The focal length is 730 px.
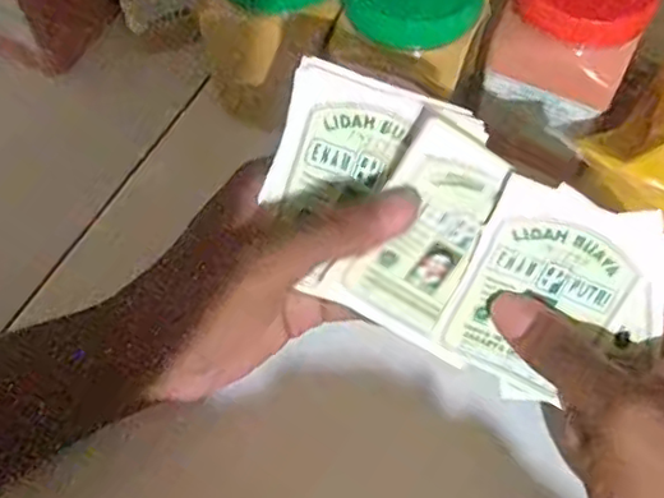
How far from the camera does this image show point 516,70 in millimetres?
358

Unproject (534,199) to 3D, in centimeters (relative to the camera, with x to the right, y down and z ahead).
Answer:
(7.1, -1.7, 25.5)

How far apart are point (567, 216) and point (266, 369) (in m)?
0.160

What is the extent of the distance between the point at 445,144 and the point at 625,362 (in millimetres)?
106

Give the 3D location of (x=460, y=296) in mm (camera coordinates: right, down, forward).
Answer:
(50, 19, 281)

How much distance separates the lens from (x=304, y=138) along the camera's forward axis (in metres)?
0.277

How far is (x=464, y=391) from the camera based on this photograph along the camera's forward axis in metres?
0.334

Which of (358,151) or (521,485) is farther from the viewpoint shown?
(521,485)

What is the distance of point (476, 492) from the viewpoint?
0.326 meters

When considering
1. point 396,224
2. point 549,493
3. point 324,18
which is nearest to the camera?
point 396,224

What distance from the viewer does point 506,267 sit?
271mm

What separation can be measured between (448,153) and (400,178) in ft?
0.064

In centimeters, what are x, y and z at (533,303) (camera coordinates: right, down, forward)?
(7.5, 2.0, 26.9)

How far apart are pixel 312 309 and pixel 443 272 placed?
6.8 centimetres

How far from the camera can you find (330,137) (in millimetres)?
276

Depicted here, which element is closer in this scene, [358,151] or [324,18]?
[358,151]

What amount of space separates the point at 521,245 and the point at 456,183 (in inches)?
1.31

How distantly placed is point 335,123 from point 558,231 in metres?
0.091

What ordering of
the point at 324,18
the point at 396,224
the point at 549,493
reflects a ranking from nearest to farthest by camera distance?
the point at 396,224
the point at 549,493
the point at 324,18

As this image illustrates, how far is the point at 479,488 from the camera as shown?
32.6 cm

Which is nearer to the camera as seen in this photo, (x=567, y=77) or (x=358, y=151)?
(x=358, y=151)

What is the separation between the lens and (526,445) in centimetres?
32.2

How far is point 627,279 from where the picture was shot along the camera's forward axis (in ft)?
0.863
